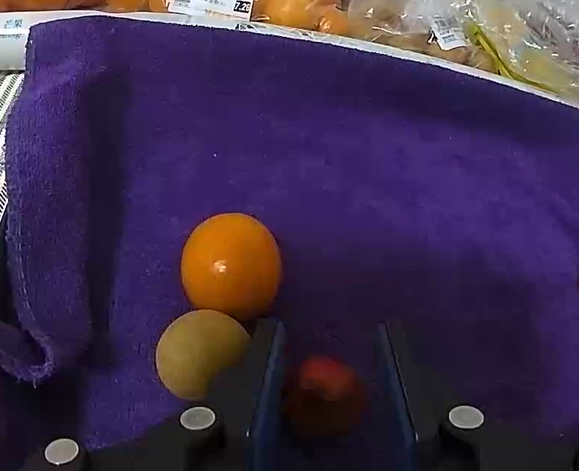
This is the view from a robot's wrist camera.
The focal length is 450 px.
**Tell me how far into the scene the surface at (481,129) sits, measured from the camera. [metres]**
That's 0.241 m.

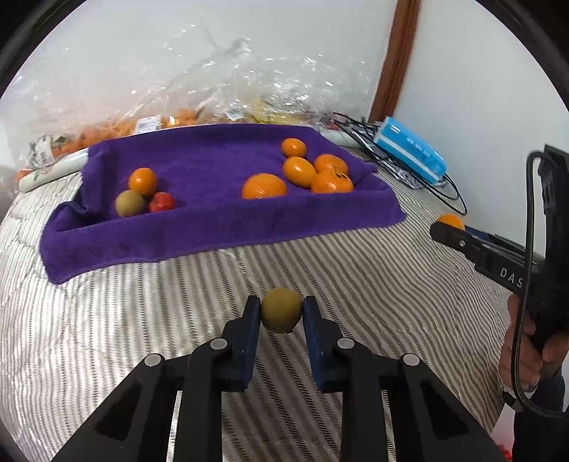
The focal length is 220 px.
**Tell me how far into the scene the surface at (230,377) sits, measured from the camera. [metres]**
That's 0.062 m.

